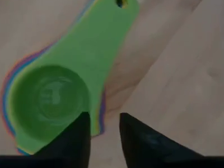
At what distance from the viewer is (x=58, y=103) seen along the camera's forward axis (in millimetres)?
128

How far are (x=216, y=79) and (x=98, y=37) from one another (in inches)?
6.06

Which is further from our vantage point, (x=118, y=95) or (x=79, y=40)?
(x=118, y=95)

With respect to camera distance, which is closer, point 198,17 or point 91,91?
point 91,91

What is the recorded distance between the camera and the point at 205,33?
209mm

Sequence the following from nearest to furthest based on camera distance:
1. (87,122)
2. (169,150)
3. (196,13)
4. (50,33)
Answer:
(169,150), (87,122), (50,33), (196,13)

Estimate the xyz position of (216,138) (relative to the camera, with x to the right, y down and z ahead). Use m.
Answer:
(0.118, 0.061, 0.216)

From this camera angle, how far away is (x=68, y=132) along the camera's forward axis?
0.239 feet

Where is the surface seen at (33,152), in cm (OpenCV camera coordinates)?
(-5.4, 4.7, 11.7)

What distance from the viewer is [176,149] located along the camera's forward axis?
6.6cm

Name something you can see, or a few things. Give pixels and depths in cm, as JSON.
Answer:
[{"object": "green cup", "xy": [53, 102], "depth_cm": 12.8}]

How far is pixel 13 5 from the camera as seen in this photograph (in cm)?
17.3

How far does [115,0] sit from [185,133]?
0.520 ft

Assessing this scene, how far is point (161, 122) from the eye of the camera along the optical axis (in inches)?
8.02

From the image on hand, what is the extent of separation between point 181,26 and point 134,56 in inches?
2.37

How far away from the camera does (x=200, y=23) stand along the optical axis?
207 millimetres

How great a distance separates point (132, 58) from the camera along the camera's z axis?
0.20 m

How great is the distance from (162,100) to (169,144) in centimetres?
13.8
